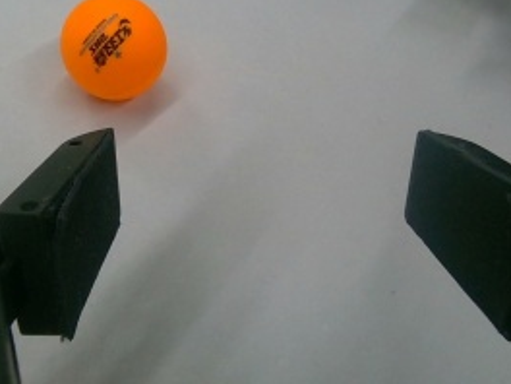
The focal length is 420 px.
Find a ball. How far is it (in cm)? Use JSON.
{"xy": [113, 37], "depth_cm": 14.3}
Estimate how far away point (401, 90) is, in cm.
21.0
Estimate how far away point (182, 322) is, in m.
0.131
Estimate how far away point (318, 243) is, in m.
0.155
